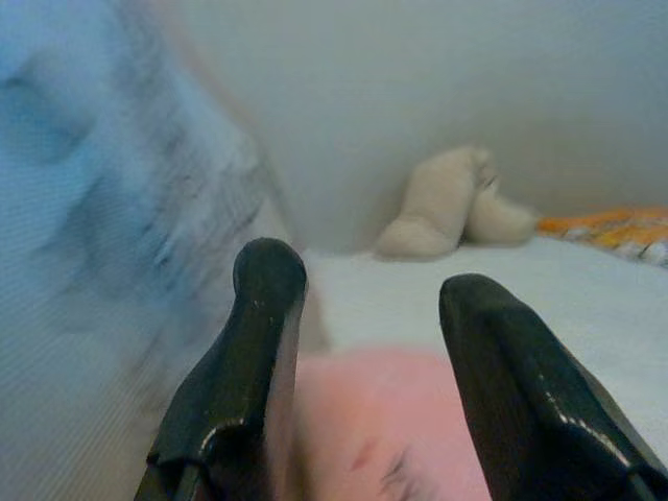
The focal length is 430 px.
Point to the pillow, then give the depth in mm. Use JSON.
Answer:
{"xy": [386, 428], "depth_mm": 236}

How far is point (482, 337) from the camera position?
7.8 centimetres

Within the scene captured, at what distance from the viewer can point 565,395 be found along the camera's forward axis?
0.061 m

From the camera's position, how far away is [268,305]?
76mm

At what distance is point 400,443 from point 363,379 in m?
0.088

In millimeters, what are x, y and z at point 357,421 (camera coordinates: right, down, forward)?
(11, 100, 251)

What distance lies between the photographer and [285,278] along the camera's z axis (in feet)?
0.296

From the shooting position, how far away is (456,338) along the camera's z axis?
95mm

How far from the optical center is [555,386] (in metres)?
0.062

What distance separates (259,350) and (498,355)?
1.54 inches

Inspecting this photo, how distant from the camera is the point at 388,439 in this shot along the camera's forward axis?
0.225 meters

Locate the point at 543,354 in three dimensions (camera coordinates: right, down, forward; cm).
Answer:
(3.2, 1.6, 6.7)

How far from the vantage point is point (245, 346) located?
0.066 meters

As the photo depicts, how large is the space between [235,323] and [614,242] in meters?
1.315
